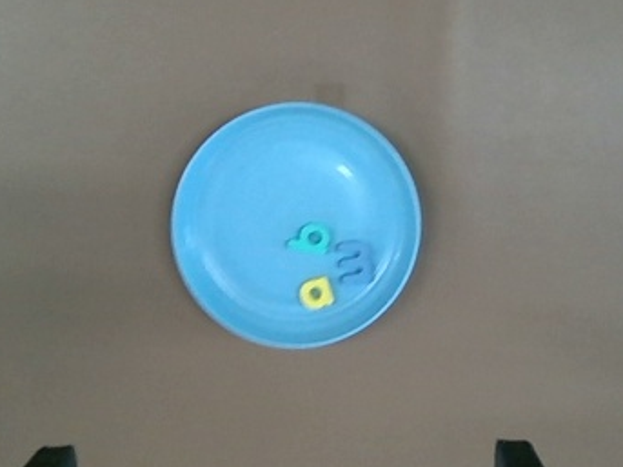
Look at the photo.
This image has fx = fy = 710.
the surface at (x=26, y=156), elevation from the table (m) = 0.000
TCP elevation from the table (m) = 0.424
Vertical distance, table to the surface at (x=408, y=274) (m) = 0.023
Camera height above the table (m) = 0.581
